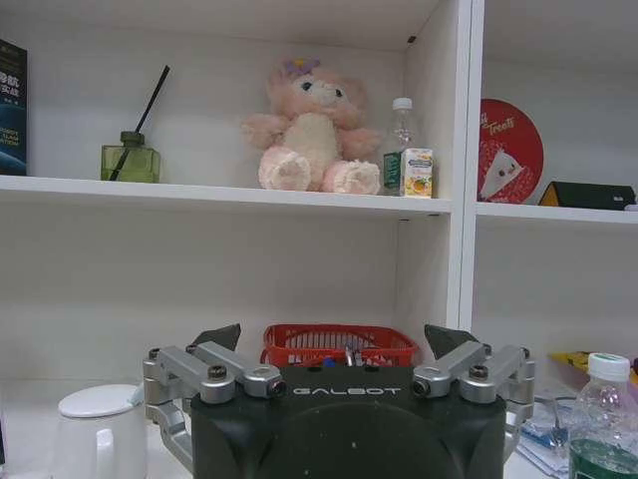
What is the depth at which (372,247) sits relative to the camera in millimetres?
762

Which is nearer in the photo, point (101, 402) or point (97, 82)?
point (101, 402)

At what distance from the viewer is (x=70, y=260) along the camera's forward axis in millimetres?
708

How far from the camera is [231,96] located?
734mm

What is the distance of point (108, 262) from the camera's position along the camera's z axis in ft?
2.34

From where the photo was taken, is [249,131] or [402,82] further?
[402,82]

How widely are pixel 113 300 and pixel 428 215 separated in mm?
578

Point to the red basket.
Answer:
(339, 344)

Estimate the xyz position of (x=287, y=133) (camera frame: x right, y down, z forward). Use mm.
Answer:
(-44, -182, 646)

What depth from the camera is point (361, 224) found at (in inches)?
29.95

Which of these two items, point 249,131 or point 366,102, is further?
point 366,102

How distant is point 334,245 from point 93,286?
453 mm

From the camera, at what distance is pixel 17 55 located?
674 millimetres

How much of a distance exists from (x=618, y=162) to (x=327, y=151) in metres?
0.65

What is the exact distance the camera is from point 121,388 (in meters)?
0.42

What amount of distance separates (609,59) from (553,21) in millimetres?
213

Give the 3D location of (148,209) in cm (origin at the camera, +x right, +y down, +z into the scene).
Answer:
(-29.1, -5.9, 68.2)

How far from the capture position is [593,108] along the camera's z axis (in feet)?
2.65
